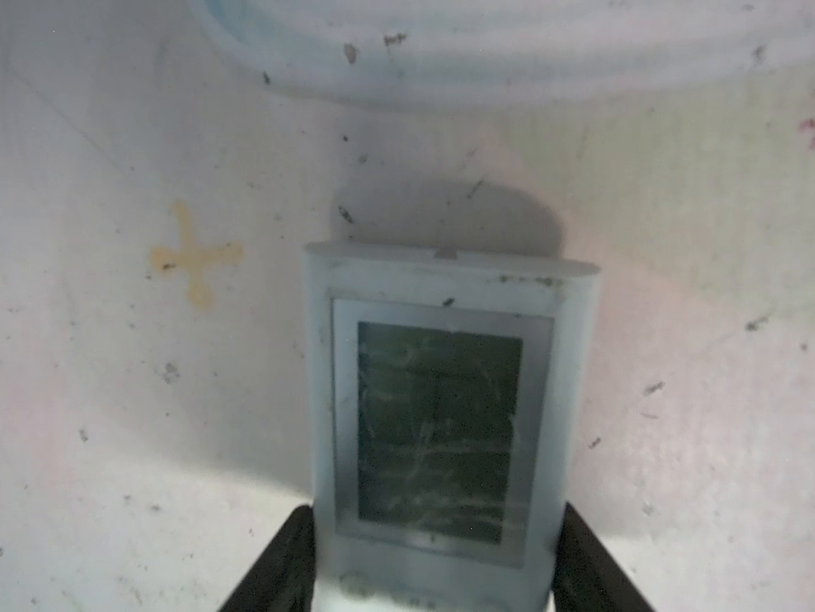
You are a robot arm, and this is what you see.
Question: What's the fingertip-to-target distance if the target is the slim remote at pixel column 436, row 395?
A) 3.9 cm
B) 1.9 cm
C) 0.5 cm
D) 0.9 cm
Answer: A

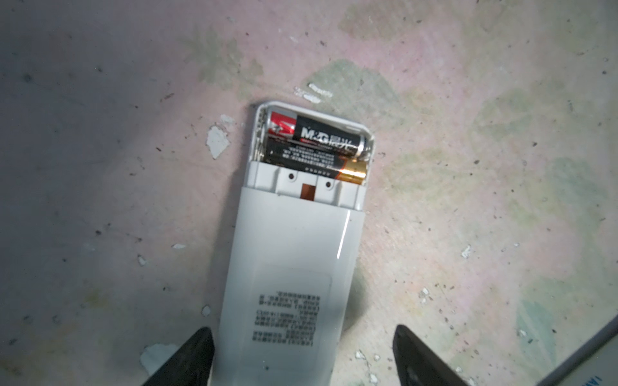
Question: What's the fingertip-to-target distance if the target is the white plastic remote control at pixel column 290, row 267 (cm)?
Answer: 2.9 cm

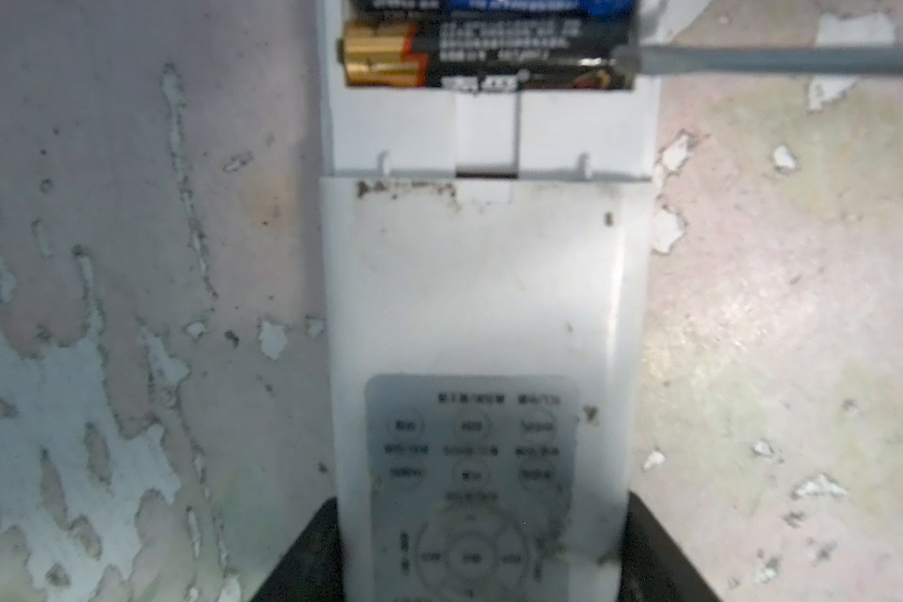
Question: What's the fingertip-to-target distance if the target is the screwdriver at pixel column 854, row 62?
A) 2.0 cm
B) 6.2 cm
C) 10.7 cm
D) 3.6 cm
Answer: C

